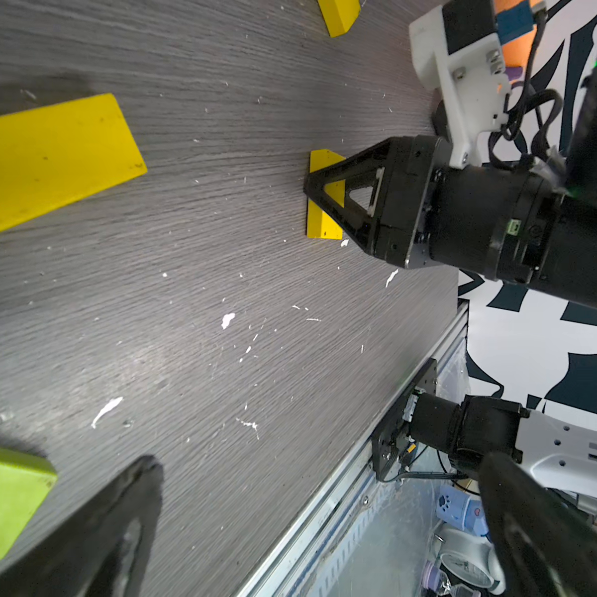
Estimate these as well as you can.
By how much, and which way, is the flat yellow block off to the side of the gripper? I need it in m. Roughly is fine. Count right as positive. -0.10
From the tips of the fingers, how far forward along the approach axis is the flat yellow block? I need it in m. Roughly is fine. 0.06
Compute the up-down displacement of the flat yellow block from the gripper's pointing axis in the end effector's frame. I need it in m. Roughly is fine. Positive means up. 0.07
